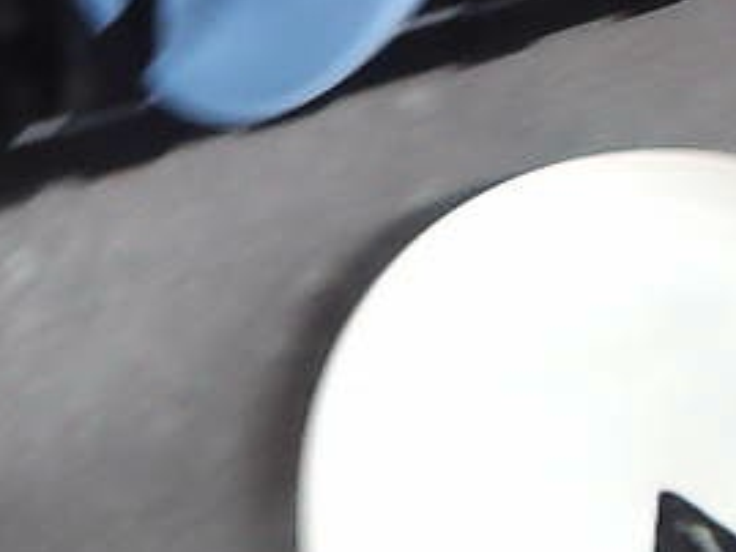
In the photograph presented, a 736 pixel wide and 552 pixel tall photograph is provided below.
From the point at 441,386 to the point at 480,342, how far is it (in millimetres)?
17

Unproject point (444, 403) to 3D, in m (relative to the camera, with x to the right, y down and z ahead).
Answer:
(0.019, 0.032, 0.316)

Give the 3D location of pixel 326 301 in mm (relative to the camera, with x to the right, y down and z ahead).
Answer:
(-11, 7, 336)

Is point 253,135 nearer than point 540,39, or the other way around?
point 253,135

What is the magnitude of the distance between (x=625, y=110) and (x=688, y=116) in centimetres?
1.9

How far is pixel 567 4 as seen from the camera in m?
0.37

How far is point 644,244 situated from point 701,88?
2.75 inches

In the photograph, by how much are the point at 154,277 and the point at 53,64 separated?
6.3cm

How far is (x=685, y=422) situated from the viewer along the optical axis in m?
0.33

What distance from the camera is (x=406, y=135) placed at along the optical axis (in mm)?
362

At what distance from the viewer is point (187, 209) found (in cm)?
34.0

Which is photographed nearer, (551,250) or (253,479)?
(253,479)

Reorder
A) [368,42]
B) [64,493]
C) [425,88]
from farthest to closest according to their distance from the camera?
[425,88] > [64,493] > [368,42]

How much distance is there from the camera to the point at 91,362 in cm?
31.7

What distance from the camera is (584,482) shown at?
1.050ft

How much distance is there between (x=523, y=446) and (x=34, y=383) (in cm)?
12.5

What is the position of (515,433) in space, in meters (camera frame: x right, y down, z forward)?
(0.038, 0.040, 0.321)

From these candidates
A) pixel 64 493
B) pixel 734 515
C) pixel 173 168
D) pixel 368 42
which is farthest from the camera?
pixel 173 168

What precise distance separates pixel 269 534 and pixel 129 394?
5.0cm

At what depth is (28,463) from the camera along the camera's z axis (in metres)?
0.30

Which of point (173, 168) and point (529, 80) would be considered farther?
point (529, 80)

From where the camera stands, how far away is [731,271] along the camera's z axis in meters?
0.34

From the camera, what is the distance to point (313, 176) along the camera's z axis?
0.35 m
